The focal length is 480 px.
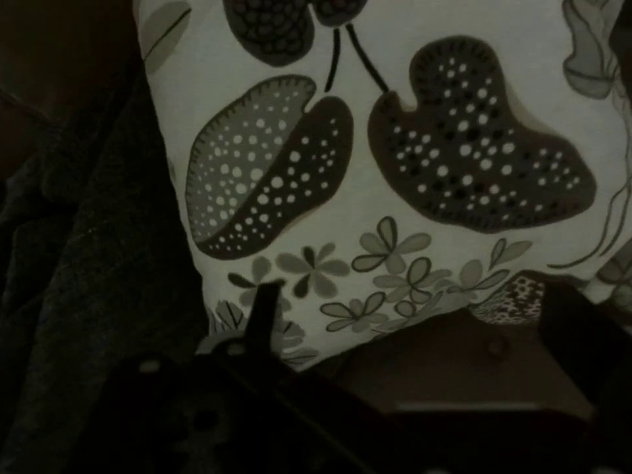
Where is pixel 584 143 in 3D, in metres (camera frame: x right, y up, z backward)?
(0.177, 0.061, -0.317)

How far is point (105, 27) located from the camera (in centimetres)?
47.6

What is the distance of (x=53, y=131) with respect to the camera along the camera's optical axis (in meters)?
0.420

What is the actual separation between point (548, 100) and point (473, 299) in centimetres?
15.2

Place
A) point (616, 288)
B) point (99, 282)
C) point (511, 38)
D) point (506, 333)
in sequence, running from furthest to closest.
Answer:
point (506, 333) → point (99, 282) → point (616, 288) → point (511, 38)

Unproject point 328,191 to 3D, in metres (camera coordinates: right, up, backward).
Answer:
(0.008, 0.030, -0.321)

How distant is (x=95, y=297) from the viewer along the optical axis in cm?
42.6

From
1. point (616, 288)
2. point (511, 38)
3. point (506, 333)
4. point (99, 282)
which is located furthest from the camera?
point (506, 333)

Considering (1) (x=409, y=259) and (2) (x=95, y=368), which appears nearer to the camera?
(1) (x=409, y=259)

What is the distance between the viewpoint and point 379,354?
1.849ft

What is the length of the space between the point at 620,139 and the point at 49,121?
0.522 m

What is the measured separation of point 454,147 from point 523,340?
10.06 inches

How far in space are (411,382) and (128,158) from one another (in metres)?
0.359

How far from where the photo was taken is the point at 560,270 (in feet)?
1.151

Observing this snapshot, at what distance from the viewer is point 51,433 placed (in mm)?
444

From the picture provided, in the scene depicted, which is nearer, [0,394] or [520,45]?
[520,45]

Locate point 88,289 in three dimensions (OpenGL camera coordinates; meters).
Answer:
(-0.197, -0.046, -0.421)

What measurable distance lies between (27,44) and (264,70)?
32.3 cm

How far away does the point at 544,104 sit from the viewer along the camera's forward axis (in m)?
0.307

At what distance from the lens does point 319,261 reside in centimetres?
34.0

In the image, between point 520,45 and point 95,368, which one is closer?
point 520,45

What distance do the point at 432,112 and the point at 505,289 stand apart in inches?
6.16

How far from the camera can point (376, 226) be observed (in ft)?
1.076
